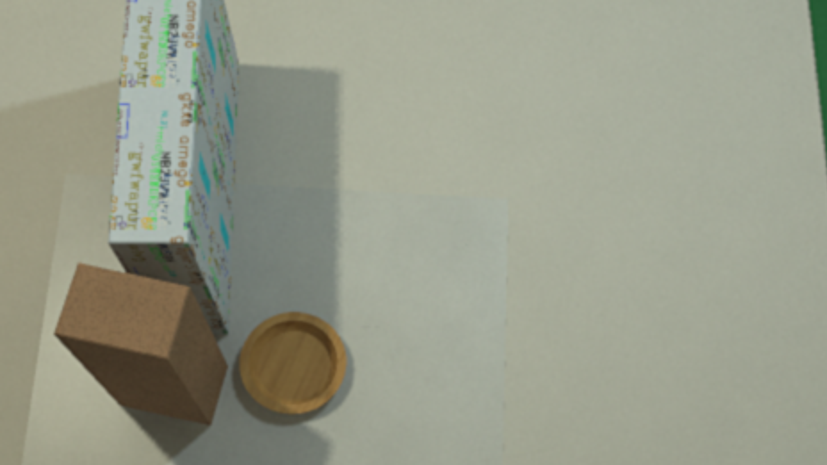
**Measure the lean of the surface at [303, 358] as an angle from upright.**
90°

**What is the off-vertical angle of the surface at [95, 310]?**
90°

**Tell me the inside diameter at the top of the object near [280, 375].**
49 millimeters

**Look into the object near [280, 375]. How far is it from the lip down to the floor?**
7 millimeters

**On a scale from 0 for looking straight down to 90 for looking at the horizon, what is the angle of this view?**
23°

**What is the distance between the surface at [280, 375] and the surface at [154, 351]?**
139 millimeters

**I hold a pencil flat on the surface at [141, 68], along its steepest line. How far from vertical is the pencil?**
90°

